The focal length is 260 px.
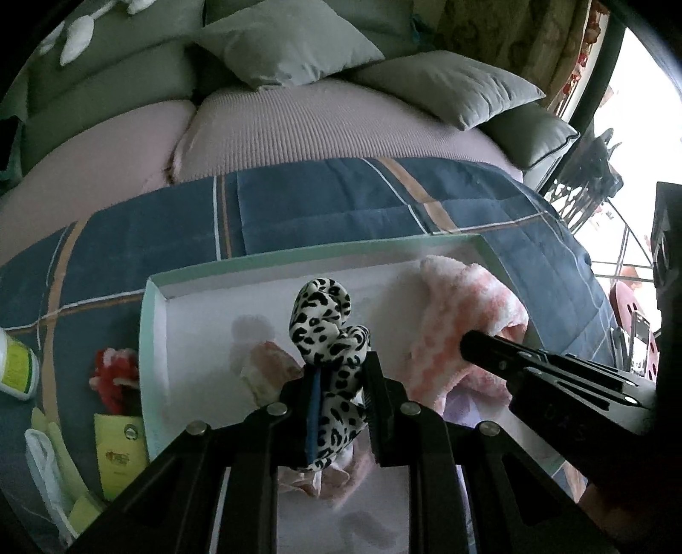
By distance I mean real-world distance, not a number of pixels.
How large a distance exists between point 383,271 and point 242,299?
11.5 cm

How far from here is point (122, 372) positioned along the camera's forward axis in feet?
0.400

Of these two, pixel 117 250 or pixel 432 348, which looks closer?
pixel 432 348

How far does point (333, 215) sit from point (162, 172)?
0.999 feet

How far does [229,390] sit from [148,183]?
0.340 meters

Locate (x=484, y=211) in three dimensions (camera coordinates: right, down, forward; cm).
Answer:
(18.9, -10.7, 29.3)

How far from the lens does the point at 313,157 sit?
0.323m

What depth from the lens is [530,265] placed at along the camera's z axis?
0.252 m

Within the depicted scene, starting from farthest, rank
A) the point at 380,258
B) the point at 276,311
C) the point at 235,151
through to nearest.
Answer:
the point at 235,151, the point at 380,258, the point at 276,311

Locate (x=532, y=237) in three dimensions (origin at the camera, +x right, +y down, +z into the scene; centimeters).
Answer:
(26.2, -7.6, 28.0)

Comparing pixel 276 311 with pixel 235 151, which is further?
pixel 235 151

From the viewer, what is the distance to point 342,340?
0.106 metres

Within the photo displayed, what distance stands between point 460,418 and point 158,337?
219 millimetres

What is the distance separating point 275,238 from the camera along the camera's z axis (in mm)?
220

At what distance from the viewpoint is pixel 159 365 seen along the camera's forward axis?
0.138 metres

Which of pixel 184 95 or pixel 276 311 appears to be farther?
pixel 184 95

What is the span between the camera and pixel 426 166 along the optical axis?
0.335 meters

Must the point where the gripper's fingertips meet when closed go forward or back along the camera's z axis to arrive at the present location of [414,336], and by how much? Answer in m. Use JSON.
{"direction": "forward", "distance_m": 0.059}

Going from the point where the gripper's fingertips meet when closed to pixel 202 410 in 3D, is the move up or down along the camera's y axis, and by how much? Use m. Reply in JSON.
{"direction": "down", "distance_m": 0.040}

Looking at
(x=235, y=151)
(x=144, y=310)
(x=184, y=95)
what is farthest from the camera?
(x=184, y=95)

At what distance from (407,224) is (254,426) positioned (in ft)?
0.779

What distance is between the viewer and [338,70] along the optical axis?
1.668ft

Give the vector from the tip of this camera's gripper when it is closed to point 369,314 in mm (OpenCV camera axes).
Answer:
(22, -19, 64)

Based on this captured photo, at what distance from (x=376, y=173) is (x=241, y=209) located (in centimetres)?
17.2

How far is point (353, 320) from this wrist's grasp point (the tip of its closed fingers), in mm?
62

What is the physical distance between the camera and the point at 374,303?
0.657 feet

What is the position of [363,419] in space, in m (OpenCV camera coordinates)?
(0.011, 0.055, 0.105)
